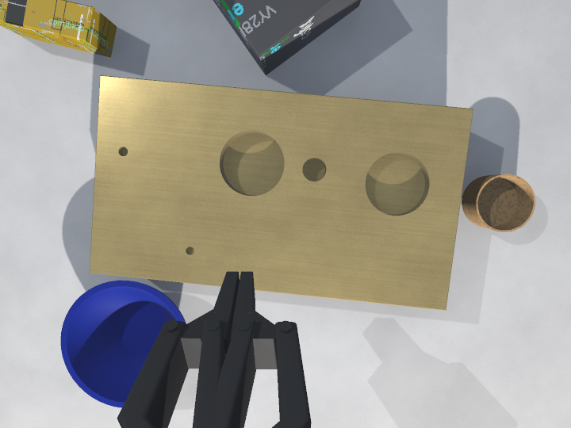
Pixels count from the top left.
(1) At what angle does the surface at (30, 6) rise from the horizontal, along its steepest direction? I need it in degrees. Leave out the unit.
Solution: 0
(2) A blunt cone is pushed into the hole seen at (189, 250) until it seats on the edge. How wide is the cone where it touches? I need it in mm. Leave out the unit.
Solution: 5
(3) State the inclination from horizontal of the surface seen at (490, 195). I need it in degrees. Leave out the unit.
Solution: 0
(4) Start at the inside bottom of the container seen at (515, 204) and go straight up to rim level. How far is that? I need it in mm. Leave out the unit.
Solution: 16
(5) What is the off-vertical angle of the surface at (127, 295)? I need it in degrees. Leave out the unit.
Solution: 37
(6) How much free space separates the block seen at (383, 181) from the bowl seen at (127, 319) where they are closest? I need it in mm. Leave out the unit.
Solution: 5
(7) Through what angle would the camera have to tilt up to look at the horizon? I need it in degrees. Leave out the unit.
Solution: 85
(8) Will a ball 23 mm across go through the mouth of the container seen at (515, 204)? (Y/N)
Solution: Y
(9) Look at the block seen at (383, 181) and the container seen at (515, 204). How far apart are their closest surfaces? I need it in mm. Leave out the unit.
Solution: 16
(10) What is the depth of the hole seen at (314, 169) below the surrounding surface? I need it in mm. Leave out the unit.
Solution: 10
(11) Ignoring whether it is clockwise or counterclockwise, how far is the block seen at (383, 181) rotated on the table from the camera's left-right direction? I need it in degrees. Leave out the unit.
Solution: 6
